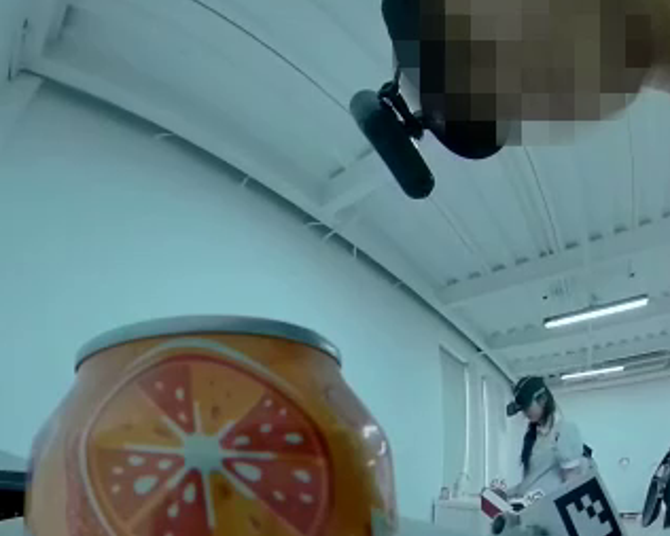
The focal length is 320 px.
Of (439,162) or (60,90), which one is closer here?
(60,90)

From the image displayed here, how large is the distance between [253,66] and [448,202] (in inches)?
65.59

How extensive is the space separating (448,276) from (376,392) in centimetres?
161.4

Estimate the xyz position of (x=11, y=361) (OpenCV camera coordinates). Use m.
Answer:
(-1.087, 0.272, 0.690)

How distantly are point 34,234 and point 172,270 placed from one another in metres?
0.655

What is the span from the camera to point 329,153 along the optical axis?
85.67 inches

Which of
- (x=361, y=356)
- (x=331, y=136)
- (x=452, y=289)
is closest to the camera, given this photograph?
(x=331, y=136)

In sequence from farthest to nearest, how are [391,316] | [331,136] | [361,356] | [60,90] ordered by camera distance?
[391,316]
[361,356]
[331,136]
[60,90]

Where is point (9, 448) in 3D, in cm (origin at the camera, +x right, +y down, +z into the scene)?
(-103.4, 56.4, 56.5)

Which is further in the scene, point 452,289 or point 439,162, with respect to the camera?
point 452,289

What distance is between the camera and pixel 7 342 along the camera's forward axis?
70.1cm

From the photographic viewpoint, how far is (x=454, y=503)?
2.494m

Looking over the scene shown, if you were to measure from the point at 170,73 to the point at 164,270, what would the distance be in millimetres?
1106

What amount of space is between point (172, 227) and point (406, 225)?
1.892 m

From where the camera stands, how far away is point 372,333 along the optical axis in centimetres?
261.5

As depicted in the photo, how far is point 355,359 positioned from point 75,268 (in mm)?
1896

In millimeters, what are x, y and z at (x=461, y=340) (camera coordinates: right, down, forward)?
(1694, 878, 4380)

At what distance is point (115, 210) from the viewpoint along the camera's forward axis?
128.0 cm

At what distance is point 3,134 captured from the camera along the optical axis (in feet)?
3.010

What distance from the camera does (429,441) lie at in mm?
2897

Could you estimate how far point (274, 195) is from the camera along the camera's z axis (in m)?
2.259

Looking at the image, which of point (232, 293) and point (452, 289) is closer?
point (232, 293)

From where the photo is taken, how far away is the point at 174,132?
164.1cm
